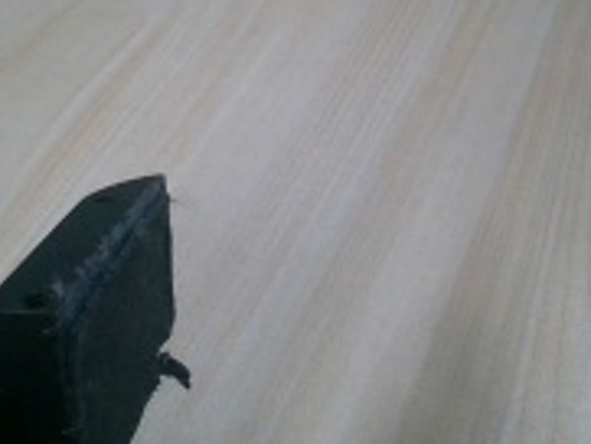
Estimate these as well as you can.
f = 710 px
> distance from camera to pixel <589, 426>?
The camera is 15.1 cm from pixel <589, 426>.
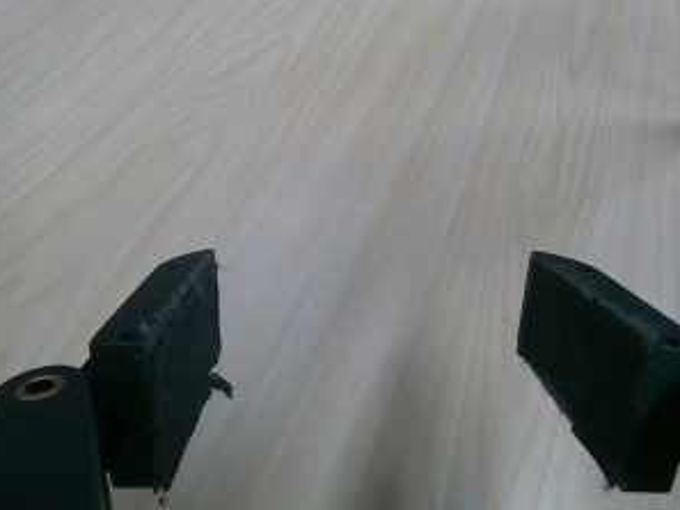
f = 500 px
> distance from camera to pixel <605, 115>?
The camera is 25.7 cm from pixel <605, 115>.
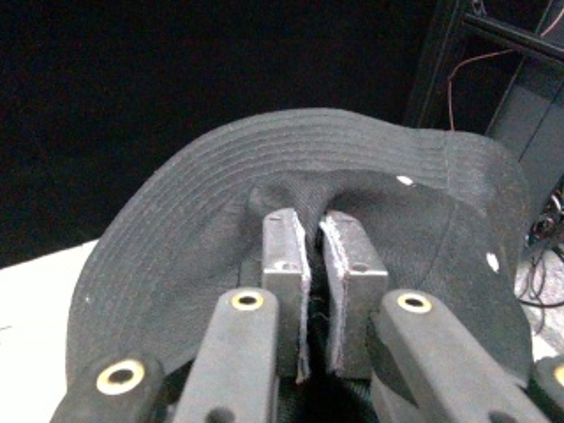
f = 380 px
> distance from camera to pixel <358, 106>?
The camera is 127.7 cm from pixel <358, 106>.
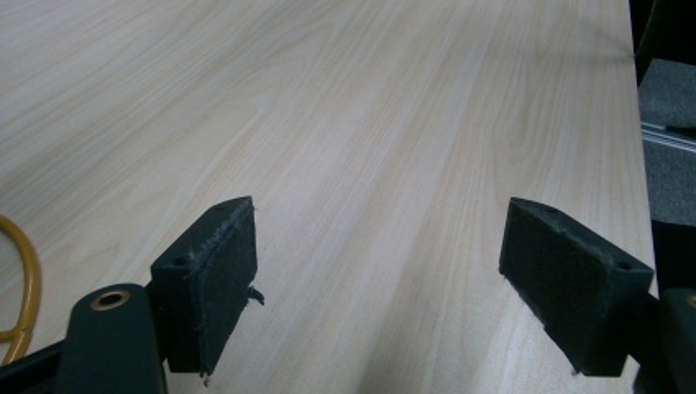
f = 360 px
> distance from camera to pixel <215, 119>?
The camera is 22.8 cm from pixel <215, 119>.
